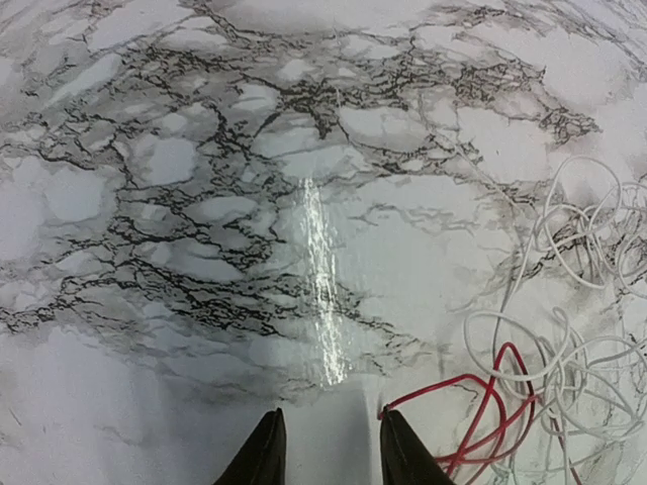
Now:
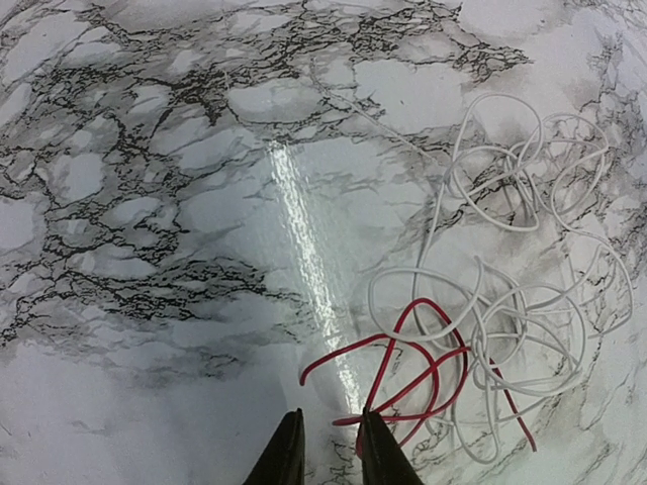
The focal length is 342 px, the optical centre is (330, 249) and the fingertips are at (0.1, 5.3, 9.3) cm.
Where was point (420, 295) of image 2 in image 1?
[502, 340]
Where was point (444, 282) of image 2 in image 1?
[521, 330]
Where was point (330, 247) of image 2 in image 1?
[426, 281]
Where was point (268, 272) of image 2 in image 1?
[364, 298]
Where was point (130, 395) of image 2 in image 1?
[184, 408]
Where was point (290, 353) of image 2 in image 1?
[374, 385]
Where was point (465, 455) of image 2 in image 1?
out of view
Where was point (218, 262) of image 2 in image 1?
[314, 279]
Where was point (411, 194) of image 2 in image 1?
[502, 241]
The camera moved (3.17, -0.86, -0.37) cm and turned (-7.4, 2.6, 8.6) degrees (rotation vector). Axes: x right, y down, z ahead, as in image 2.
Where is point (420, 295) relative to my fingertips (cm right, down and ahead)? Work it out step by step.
Match in image 1: (502, 340)
Lens distortion: too large to triangulate
Depth ≈ 13.7 cm
Right of the camera = (x - centre x) * depth / focal length = (420 - 330) * 13.7 / 342 = 3.6 cm
Down from the camera = (y - centre y) * depth / focal length = (295 - 249) * 13.7 / 342 = 1.8 cm
Offset = (right, down, depth) - fingertips = (3.6, 1.8, 13.7) - (0.1, 5.3, 9.3) = (3.5, -3.5, 4.4) cm
Between the fingers? no
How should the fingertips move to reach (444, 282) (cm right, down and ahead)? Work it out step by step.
Match in image 1: (521, 330)
Lens distortion: too large to triangulate
Depth ≈ 14.0 cm
Right of the camera ≈ 4.9 cm
Down from the camera ≈ 1.4 cm
Offset = (right, down, depth) - fingertips = (4.9, 1.4, 14.0) - (0.1, 5.3, 9.3) = (4.8, -3.9, 4.7) cm
Between the fingers? no
